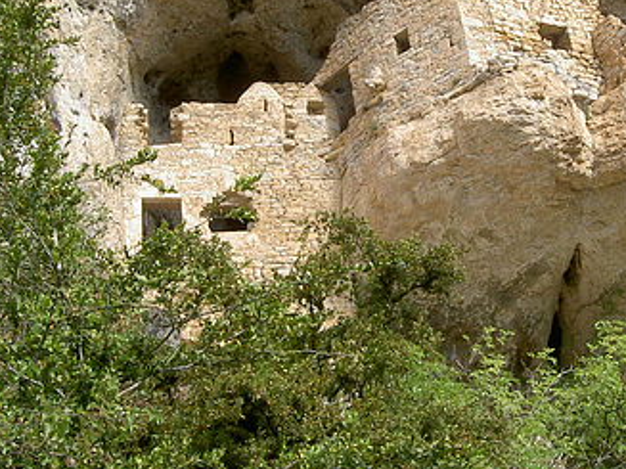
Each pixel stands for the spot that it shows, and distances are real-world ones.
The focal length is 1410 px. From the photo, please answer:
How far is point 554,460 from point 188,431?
3948 mm

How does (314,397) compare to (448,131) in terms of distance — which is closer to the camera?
(314,397)

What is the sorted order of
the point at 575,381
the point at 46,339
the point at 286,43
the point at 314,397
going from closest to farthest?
the point at 46,339, the point at 314,397, the point at 575,381, the point at 286,43

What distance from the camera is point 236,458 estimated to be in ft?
31.1

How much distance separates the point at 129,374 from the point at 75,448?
1224mm

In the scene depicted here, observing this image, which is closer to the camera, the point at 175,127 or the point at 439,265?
the point at 439,265

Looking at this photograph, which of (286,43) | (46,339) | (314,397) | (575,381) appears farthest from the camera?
(286,43)

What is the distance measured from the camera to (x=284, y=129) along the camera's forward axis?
14.8m

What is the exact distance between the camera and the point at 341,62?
585 inches

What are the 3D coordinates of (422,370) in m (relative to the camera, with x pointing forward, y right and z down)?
(11.66, 0.90, 1.12)

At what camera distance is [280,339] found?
29.8ft

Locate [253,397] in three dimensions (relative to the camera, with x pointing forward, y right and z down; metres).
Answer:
(9.78, -0.40, 1.12)

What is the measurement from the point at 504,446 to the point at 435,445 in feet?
4.81

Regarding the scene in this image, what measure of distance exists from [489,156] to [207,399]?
4399 mm

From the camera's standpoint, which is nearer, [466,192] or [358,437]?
[358,437]

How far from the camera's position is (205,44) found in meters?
16.7

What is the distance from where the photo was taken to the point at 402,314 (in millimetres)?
11365

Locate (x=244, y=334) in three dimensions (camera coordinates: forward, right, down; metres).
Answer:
(9.02, -0.43, 0.63)

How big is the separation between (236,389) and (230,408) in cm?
14

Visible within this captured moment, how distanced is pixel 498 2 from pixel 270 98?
8.89 feet

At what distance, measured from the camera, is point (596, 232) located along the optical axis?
516 inches

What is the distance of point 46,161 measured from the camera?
29.5 ft

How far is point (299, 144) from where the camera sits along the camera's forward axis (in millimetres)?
14699
